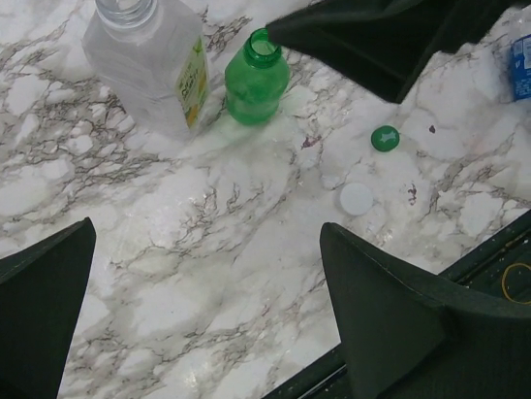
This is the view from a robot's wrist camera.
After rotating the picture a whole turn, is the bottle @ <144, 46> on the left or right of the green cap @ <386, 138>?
left
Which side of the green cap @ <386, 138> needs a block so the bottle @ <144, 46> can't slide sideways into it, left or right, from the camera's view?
left
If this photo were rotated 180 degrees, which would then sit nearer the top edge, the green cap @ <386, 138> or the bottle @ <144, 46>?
the green cap
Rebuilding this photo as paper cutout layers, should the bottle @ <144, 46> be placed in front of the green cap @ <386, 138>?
yes
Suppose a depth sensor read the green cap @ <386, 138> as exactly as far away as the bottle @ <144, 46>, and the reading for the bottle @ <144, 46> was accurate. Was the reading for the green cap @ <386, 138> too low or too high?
too low
